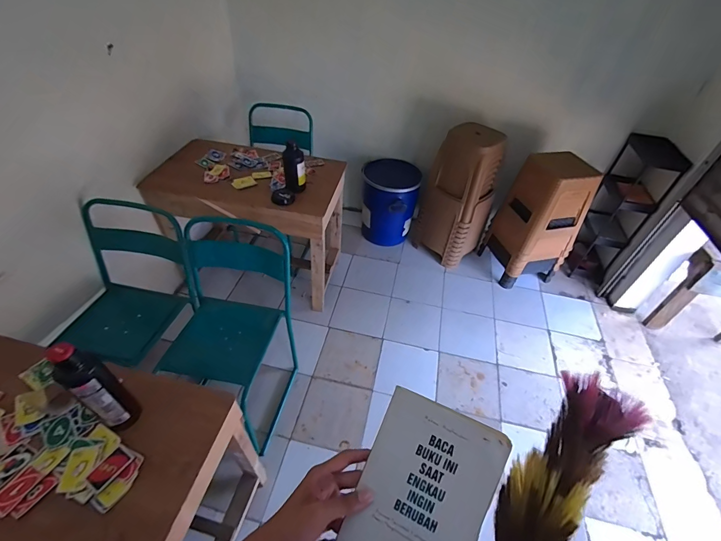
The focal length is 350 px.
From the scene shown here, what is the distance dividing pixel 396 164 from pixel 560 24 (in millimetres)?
1027

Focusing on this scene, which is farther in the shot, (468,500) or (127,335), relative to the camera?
(127,335)

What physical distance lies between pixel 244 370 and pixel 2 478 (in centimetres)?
67.6

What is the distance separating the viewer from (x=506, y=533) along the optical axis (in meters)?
0.373

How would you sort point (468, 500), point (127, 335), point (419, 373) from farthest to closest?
point (419, 373) → point (127, 335) → point (468, 500)

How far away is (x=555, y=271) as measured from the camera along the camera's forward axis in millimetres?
2052

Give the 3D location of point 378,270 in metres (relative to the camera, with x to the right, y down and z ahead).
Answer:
(0.110, -0.002, 2.155)

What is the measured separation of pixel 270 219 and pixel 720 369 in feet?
7.752

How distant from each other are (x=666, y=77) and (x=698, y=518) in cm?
191.5

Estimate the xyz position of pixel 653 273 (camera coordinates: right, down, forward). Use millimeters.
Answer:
(1516, 17, 1800)

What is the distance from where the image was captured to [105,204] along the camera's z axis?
1252mm

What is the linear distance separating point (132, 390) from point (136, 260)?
767 mm

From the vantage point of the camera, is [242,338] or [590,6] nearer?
[242,338]

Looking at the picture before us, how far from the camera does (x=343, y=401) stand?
158.9cm

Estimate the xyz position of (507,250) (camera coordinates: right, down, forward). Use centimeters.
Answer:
(83.5, -11.2, 198.1)

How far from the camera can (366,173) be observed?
7.060 feet

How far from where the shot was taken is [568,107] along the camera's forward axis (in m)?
1.796

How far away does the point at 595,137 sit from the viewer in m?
1.866

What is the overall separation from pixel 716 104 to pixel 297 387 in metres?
2.208

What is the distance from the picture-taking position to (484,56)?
1.821 metres

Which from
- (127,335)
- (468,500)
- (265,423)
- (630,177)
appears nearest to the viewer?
(468,500)

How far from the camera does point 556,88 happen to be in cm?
176.7
